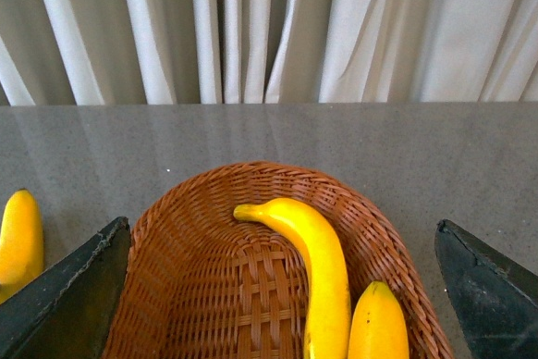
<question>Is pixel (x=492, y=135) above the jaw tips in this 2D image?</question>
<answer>yes</answer>
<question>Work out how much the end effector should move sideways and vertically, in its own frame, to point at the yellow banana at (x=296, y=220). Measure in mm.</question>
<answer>right by 32 millimeters, down by 161 millimeters</answer>
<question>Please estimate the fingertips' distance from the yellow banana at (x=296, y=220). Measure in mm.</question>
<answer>249 millimeters</answer>
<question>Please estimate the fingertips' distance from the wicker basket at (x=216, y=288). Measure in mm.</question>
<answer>252 millimeters</answer>
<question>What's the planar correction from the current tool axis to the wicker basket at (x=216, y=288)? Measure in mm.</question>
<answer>left by 40 millimeters, down by 203 millimeters</answer>
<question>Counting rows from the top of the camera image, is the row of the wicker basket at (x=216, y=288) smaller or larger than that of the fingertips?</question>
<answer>larger</answer>
